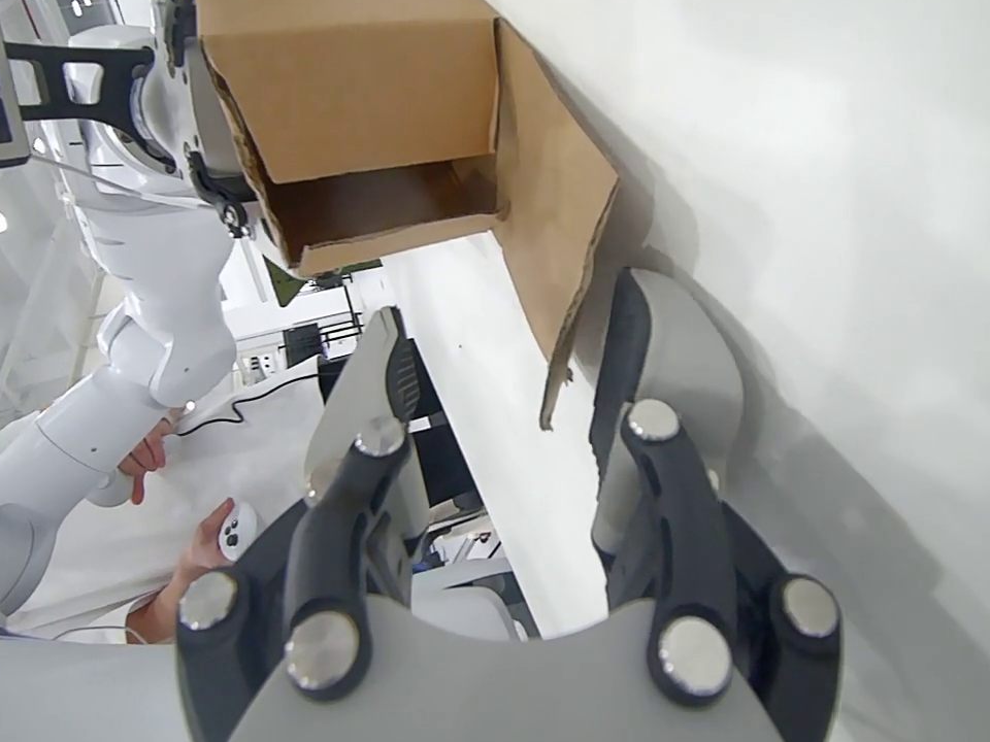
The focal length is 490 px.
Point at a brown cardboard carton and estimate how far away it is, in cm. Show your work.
Pixel: (391, 119)
Edge pixels: (325, 271), (489, 7)
Size in pixels = sqrt((489 - 325)**2 + (271 - 7)**2) = 311 px
Real size ~ 9.5 cm
Depth = focal length * real size / size in pixels = 490 * 9.5 / 311 = 15.0 cm
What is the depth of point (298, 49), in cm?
12.2
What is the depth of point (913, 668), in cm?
6.6
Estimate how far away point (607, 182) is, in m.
0.100
